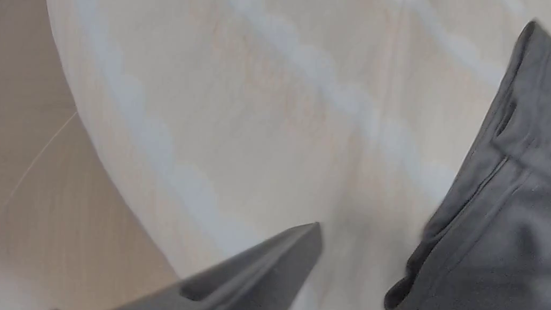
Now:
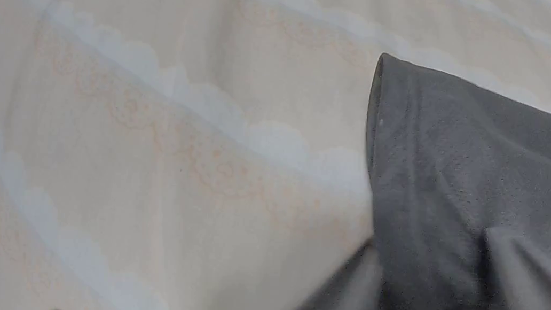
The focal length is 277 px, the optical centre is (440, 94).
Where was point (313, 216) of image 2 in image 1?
[481, 91]
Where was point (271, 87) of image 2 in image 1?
[463, 17]
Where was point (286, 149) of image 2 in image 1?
[471, 52]
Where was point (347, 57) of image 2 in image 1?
[504, 18]
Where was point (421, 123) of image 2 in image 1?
[542, 71]
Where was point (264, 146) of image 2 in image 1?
[458, 46]
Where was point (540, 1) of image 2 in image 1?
out of view
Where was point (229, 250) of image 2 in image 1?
[432, 90]
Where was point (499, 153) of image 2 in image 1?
out of view
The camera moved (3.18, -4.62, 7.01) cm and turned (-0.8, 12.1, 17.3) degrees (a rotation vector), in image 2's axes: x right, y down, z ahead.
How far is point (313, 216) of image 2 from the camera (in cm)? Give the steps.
Same point in image 1: (481, 91)
Lens distortion: too large to triangulate
Depth ≈ 8.3 cm
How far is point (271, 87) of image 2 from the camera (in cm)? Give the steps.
Same point in image 1: (463, 17)
Lens distortion: too large to triangulate
Depth ≈ 10.3 cm
